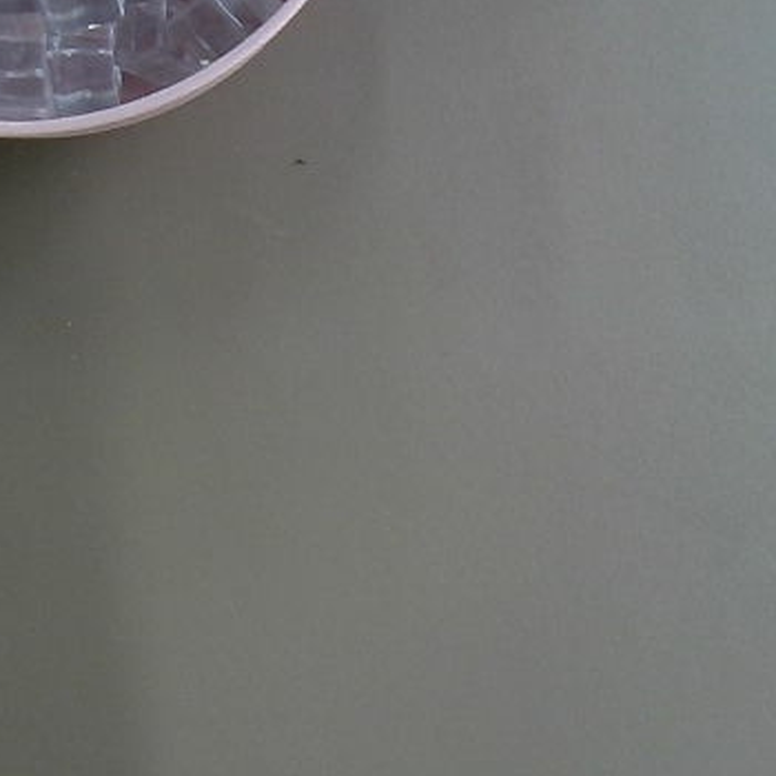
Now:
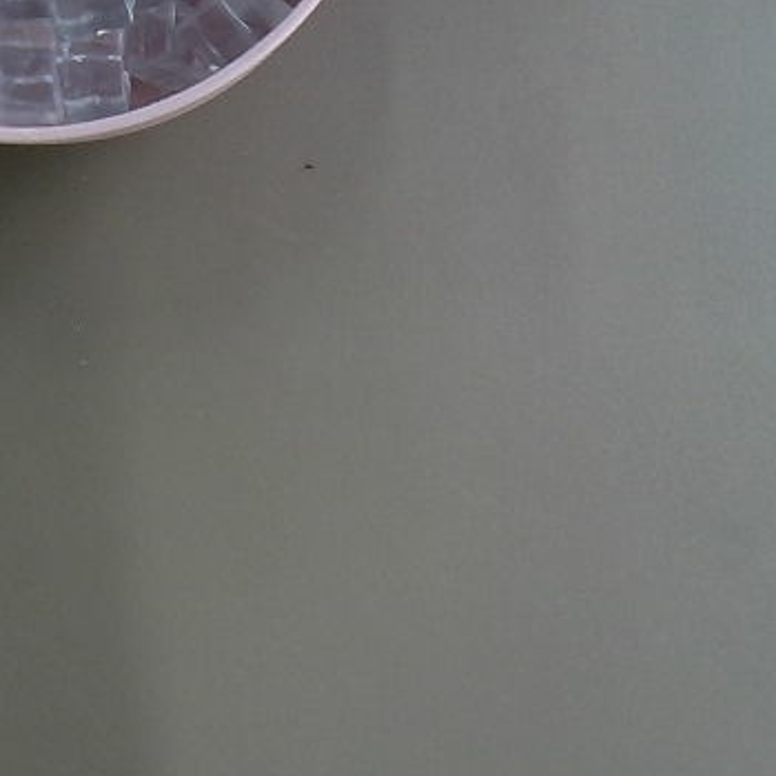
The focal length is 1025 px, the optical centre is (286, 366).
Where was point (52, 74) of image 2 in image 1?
[42, 68]
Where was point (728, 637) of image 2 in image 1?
[718, 633]
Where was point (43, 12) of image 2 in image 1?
[33, 6]
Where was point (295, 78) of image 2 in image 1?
[287, 74]
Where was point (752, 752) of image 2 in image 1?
[742, 748]
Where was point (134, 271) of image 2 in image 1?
[125, 267]
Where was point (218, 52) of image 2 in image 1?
[209, 46]
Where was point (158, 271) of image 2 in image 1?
[149, 267]
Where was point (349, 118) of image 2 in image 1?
[340, 114]
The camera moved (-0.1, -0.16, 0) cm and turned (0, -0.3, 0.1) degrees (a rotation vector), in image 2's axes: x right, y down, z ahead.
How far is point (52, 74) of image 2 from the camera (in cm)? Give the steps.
Same point in image 1: (42, 68)
Lens distortion: small
With the camera's turn undone = (42, 68) rotated by (0, 0.3, -0.1) degrees = (47, 69)
Shift in x = 47 - 52 = -5 px, too small to triangulate
Depth by eye: about 30.3 cm
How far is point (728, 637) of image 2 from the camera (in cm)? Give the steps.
Same point in image 1: (718, 633)
Lens distortion: small
With the camera's turn undone = (718, 633) rotated by (0, 0.3, -0.1) degrees = (725, 633)
Shift in y = 633 - 637 = -4 px, too small to triangulate
Depth by eye: about 36.4 cm
